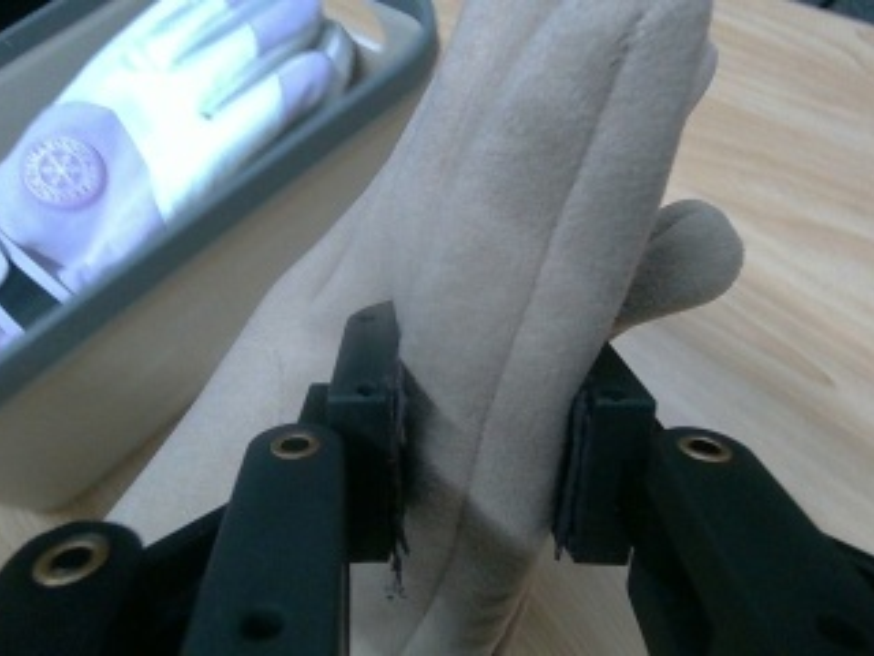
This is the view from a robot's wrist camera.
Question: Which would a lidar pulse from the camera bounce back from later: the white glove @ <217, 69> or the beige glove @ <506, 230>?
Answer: the white glove

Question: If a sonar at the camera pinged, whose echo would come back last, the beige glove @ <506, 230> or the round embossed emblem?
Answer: the round embossed emblem

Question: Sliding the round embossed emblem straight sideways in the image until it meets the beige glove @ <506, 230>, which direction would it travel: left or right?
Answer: right

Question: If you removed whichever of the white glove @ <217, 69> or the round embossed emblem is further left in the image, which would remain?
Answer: the white glove

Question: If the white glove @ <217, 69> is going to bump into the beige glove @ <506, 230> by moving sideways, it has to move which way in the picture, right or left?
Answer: right

